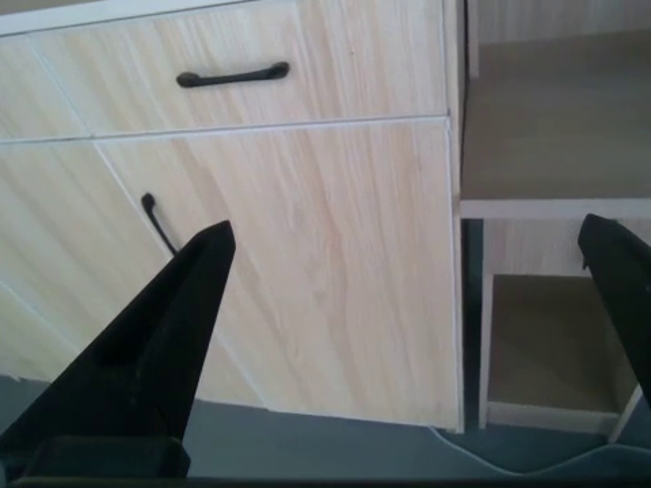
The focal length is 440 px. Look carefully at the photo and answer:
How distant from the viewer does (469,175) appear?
50.6 cm

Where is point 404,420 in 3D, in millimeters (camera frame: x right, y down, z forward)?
(151, 339, 835)

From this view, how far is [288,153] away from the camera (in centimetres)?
48.3

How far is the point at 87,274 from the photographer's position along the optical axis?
0.714 m

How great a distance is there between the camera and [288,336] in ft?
2.340

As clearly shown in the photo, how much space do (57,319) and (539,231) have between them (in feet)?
2.678

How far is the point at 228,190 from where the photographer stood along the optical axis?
53.4cm

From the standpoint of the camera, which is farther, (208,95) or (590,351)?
(590,351)

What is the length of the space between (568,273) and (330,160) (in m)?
0.324

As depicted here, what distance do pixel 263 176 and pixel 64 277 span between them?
0.429 m

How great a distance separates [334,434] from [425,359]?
0.334m

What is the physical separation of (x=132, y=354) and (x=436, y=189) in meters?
0.428

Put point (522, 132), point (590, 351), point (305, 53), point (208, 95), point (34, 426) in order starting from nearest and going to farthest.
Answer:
point (34, 426) < point (305, 53) < point (208, 95) < point (522, 132) < point (590, 351)

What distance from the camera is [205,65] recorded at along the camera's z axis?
440mm

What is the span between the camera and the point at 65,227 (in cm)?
64.6

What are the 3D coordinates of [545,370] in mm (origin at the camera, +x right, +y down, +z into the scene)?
(435, 251, 840)

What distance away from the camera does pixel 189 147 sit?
1.653ft

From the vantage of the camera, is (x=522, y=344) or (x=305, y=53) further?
(x=522, y=344)

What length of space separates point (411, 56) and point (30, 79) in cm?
40.1

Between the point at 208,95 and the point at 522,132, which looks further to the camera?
the point at 522,132

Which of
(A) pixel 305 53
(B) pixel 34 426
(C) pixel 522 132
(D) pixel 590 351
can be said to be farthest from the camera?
(D) pixel 590 351

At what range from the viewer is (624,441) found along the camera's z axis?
0.806 m

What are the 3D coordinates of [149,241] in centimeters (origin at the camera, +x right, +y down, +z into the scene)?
(-24.0, -0.2, 62.8)
